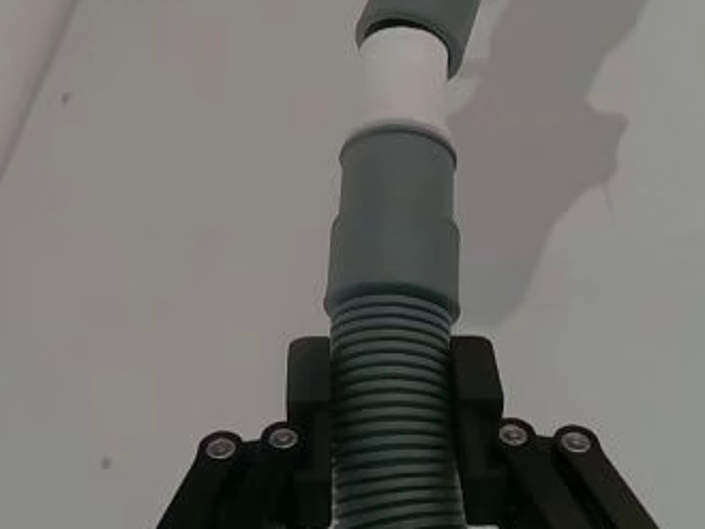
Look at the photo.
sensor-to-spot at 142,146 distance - 49.9 cm
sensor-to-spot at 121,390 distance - 40.7 cm
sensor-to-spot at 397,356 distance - 16.5 cm
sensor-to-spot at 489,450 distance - 15.3 cm
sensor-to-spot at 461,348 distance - 16.7 cm
